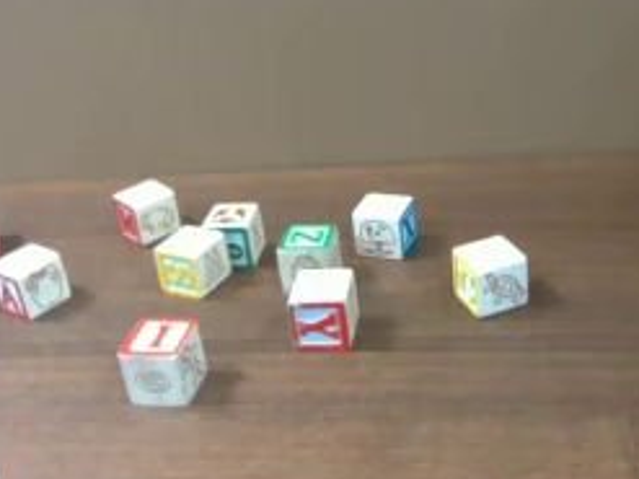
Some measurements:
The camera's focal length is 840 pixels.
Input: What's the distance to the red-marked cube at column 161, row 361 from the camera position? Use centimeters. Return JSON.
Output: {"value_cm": 39.0}
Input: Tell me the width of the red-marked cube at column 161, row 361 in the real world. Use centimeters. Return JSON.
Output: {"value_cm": 3.9}
